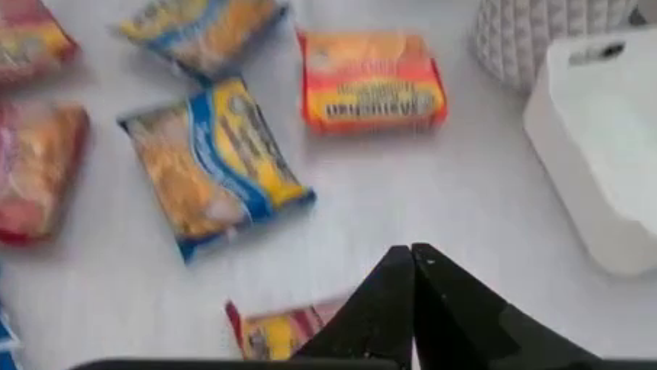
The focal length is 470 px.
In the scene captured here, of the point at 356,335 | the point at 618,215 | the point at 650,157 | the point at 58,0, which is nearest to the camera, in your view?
the point at 356,335

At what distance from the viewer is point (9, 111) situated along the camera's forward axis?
0.386m

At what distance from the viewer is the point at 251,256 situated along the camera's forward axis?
365 millimetres

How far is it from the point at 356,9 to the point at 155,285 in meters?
0.346

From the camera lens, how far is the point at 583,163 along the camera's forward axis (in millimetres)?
347

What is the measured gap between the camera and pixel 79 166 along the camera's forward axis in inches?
15.73

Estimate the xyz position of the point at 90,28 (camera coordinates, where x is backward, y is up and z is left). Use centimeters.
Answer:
(-48.1, 15.6, 23.6)

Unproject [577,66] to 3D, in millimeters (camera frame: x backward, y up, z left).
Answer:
(-406, 107, -225)

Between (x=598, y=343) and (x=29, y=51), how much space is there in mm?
525

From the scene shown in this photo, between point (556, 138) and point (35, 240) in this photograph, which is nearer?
point (35, 240)

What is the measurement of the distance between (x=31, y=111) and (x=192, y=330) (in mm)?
219

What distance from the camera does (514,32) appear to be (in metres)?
0.411

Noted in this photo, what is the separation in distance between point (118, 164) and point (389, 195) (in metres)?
0.227

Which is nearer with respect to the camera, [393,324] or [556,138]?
[393,324]

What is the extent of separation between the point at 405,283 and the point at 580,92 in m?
0.431

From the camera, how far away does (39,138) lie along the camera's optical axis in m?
0.369

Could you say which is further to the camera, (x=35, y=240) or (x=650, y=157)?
(x=650, y=157)

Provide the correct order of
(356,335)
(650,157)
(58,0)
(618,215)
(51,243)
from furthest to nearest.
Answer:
1. (58,0)
2. (650,157)
3. (51,243)
4. (618,215)
5. (356,335)

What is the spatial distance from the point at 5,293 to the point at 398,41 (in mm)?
377

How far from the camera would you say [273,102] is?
441 millimetres

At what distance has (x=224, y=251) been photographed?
1.201 ft

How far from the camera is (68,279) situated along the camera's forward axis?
35.1 cm

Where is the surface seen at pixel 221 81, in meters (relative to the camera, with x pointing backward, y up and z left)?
(-0.423, 0.091, 0.094)
